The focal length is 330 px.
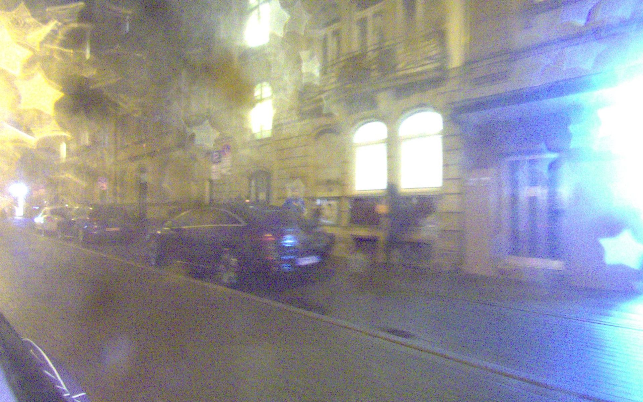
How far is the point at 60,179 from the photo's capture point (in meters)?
31.8

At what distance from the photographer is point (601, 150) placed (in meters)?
5.54

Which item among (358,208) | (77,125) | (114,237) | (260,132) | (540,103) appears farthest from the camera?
(77,125)

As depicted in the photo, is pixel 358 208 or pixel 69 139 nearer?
pixel 358 208

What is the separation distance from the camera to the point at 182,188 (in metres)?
15.5

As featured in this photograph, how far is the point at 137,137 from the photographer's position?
1925 cm

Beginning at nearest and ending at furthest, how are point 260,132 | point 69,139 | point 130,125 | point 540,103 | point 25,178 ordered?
point 540,103 → point 260,132 → point 130,125 → point 69,139 → point 25,178

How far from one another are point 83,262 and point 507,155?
10.6 m

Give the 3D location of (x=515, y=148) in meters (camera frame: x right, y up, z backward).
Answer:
(3.85, 0.96, -6.45)

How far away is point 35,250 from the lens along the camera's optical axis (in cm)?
1150

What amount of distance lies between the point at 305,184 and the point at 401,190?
3677mm

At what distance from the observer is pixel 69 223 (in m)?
13.7

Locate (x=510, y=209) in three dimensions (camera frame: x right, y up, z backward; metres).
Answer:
(3.91, -0.19, -6.75)

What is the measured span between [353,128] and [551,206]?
4903 millimetres

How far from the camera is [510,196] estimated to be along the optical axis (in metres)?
6.77

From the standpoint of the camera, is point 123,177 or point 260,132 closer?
point 260,132

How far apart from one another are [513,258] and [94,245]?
14.0 m

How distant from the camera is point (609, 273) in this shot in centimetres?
542

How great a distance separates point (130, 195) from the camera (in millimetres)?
19828

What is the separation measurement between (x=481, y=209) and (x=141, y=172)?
18.7 metres

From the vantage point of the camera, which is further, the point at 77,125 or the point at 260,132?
the point at 77,125

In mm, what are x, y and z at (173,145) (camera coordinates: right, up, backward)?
(-6911, 2555, -16119)

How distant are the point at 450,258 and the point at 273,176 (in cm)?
641
